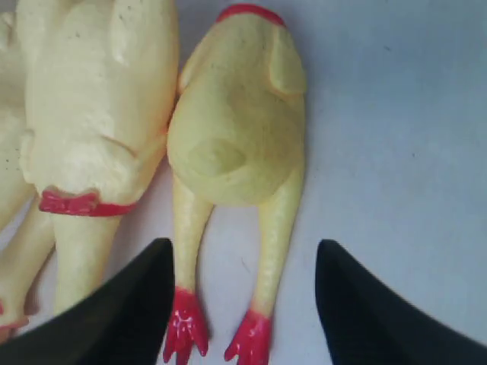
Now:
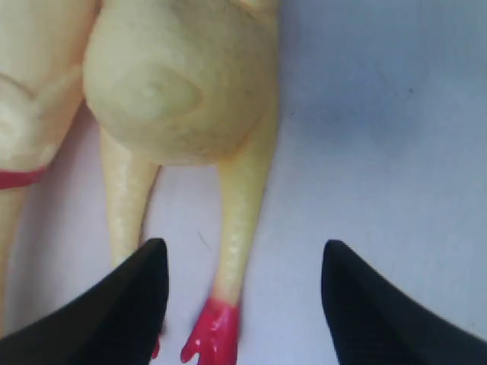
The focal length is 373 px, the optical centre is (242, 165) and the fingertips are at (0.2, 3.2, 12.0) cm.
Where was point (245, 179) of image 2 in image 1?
[277, 217]
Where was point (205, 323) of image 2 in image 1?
[244, 331]
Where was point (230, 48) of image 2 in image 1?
[267, 125]
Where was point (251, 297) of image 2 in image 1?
[281, 314]
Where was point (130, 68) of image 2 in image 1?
[200, 138]
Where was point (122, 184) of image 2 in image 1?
[186, 217]
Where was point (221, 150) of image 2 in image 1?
[259, 196]
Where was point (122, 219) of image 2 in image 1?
[185, 243]
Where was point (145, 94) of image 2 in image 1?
[209, 158]
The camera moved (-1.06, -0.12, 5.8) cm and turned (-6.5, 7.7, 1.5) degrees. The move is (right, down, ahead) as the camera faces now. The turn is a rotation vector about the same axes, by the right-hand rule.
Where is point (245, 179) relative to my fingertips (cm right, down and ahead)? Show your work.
Same point in image 1: (277, 217)
Lens distortion: small
Corrected for the turn = (277, 217) rotated by (6.5, -7.7, -1.5) degrees = (227, 174)
Disparity in x = 227 - 245 = -18 px
Pixels from centre = 227 - 242 = -15 px
Depth = (focal length · move right - pixels from centre · move ahead) / disparity = (373 · (-1.06) - (-15) · 5.8) / (-18) = (-395.38 - (-87)) / (-18) = -308.38 / (-18) = 17.1 cm
Right of the camera = (x - centre x) · depth / focal length = (245 - 242) · 17.1 / 373 = 0.1 cm
Down from the camera = (y - centre y) · depth / focal length = (179 - 165) · 17.1 / 373 = 0.6 cm
From the fingertips = (right, down, depth) - fingertips = (0.1, 0.6, 17.1) - (0.2, 3.2, 12.0) = (-0.1, -2.6, 5.1) cm
Between the fingers? no
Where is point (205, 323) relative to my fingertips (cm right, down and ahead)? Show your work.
Same point in image 1: (244, 331)
Lens distortion: small
Corrected for the turn = (244, 331) rotated by (6.5, -7.7, -1.5) degrees = (198, 284)
Disparity in y = 284 - 323 = -39 px
Pixels from centre = 284 - 165 = 119 px
Depth = (focal length · move down - pixels from centre · move ahead) / disparity = (373 · (-0.12) - 119 · 5.8) / (-39) = (-44.76 - 690.2) / (-39) = -734.96 / (-39) = 18.8 cm
Right of the camera = (x - centre x) · depth / focal length = (205 - 242) · 18.8 / 373 = -1.9 cm
Down from the camera = (y - centre y) · depth / focal length = (323 - 165) · 18.8 / 373 = 8.0 cm
From the fingertips = (right, down, depth) - fingertips = (-1.9, 8.0, 18.8) - (0.2, 3.2, 12.0) = (-2.1, 4.8, 6.8) cm
Between the fingers? no
